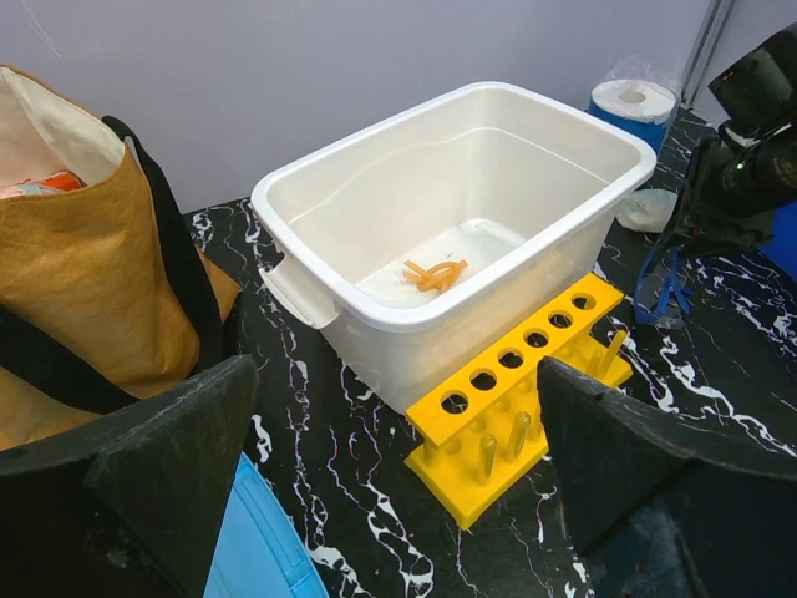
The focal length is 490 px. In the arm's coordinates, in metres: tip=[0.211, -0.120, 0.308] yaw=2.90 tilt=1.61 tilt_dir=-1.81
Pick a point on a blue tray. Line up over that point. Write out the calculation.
Blue tray: pixel (262, 560)
Spot straight below the gripper: (418, 593)
Error right in the image ≈ -0.124 m
Error up in the image ≈ 0.022 m
Image right, in the arm's axes = (cos(yaw), sin(yaw)) = (cos(2.90), sin(2.90)) = (-0.971, 0.239)
Image up, in the arm's axes = (-sin(yaw), cos(yaw)) = (-0.239, -0.971)
Move = error right × image right + error up × image up = -0.124 × (-0.971, 0.239) + 0.022 × (-0.239, -0.971) = (0.115, -0.051) m
Goal = tip + move = (0.211, -0.120) + (0.115, -0.051) = (0.326, -0.171) m
Distance to move = √(0.115² + (-0.051)²) = 0.126 m
Lined up to begin with (within 0.02 m)? 0.126 ≥ 0.02, so no
